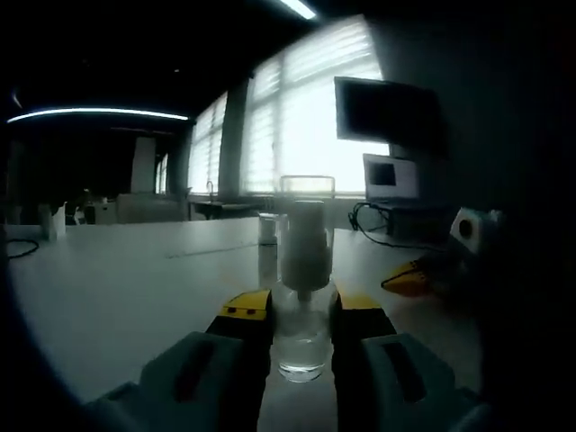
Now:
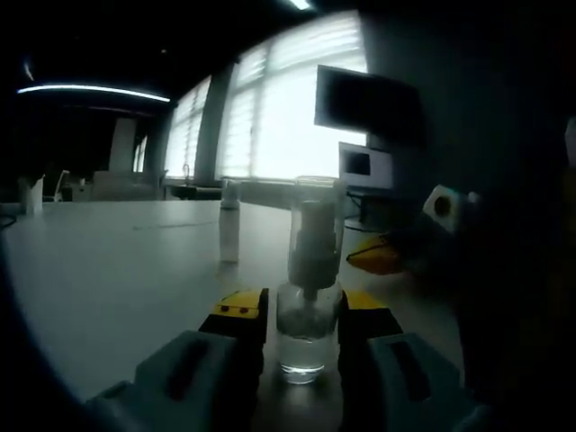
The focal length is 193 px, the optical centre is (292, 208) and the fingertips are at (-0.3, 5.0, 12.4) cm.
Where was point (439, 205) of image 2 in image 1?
[463, 227]
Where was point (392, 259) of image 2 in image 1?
[422, 282]
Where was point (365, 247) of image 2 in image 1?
[399, 272]
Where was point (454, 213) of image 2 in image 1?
[477, 235]
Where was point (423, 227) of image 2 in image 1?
[450, 250]
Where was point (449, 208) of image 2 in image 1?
[472, 230]
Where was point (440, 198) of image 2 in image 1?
[464, 221]
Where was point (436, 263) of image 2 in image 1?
[464, 286]
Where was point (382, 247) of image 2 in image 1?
[414, 272]
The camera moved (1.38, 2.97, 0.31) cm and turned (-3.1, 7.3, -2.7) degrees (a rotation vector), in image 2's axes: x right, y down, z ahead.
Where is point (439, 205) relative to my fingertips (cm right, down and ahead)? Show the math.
Match in image 1: (463, 227)
Lens distortion: too large to triangulate
Estimated depth: about 19.3 cm
Right of the camera: about 18.8 cm
Down from the camera: about -0.4 cm
Offset = (right, down, depth) - fingertips = (18.8, -0.4, 19.3) - (-0.3, 5.0, 12.4) = (19.1, -5.4, 6.9) cm
Would the fingertips close on that exact spot? no
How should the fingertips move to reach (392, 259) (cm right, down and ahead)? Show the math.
Match in image 1: (422, 282)
Lens distortion: too large to triangulate
Estimated depth: about 18.3 cm
Right of the camera: about 10.9 cm
Down from the camera: about 5.5 cm
Offset = (right, down, depth) - fingertips = (10.9, 5.5, 18.3) - (-0.3, 5.0, 12.4) = (11.2, 0.5, 5.9) cm
Would the fingertips close on that exact spot? no
